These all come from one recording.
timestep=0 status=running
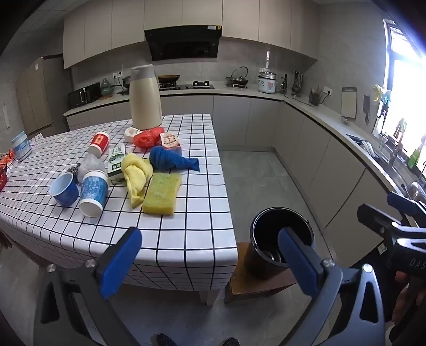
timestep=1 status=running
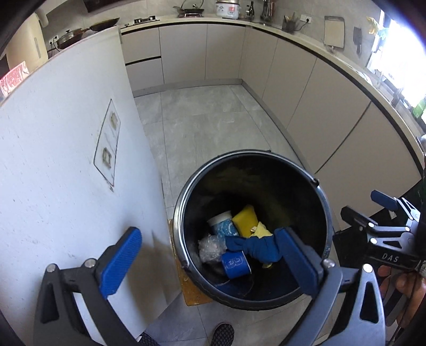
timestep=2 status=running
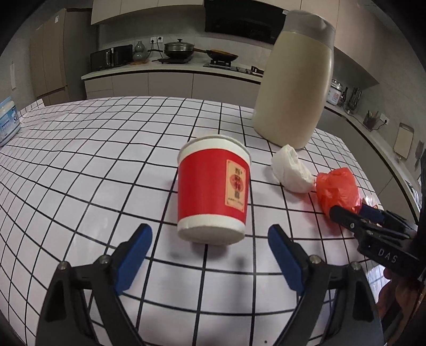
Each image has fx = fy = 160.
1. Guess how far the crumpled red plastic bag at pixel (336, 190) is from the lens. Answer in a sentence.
From the lens, the crumpled red plastic bag at pixel (336, 190) is about 14.7 centimetres away.
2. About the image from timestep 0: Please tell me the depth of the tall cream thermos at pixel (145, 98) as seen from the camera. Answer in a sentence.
Looking through the camera, the tall cream thermos at pixel (145, 98) is about 51.6 centimetres away.
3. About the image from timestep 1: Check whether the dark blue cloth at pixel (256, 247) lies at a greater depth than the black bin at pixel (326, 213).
Yes.
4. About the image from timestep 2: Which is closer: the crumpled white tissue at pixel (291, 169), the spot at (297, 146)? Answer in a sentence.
Of the crumpled white tissue at pixel (291, 169) and the spot at (297, 146), the camera is closer to the crumpled white tissue at pixel (291, 169).
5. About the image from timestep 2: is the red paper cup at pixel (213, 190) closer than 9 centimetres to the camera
No.
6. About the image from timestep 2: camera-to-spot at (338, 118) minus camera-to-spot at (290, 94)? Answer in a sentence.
Relative to the camera, the spot at (338, 118) is deeper than the spot at (290, 94) by 101.4 centimetres.
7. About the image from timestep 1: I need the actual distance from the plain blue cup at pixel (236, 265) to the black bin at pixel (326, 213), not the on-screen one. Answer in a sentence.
Measured in 3D, the distance from the plain blue cup at pixel (236, 265) to the black bin at pixel (326, 213) is 21.2 centimetres.
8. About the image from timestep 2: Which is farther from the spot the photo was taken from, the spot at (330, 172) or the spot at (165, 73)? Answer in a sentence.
Comparing the spot at (165, 73) and the spot at (330, 172), the more distant object is the spot at (165, 73).
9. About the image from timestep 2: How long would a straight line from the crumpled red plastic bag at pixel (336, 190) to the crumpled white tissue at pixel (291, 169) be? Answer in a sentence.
Measured point to point, the crumpled red plastic bag at pixel (336, 190) and the crumpled white tissue at pixel (291, 169) are 6.4 centimetres apart.
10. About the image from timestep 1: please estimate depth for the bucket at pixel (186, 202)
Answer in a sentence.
The z-distance from the camera to the bucket at pixel (186, 202) is 20.9 centimetres.
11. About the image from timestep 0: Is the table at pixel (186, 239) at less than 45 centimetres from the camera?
Yes.
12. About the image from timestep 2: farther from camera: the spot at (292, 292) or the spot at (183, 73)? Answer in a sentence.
Out of the spot at (292, 292) and the spot at (183, 73), the one further from the camera is the spot at (183, 73).
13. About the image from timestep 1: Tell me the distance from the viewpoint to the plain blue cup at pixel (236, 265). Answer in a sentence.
Judging by eye, the plain blue cup at pixel (236, 265) is 31.4 centimetres from the camera.
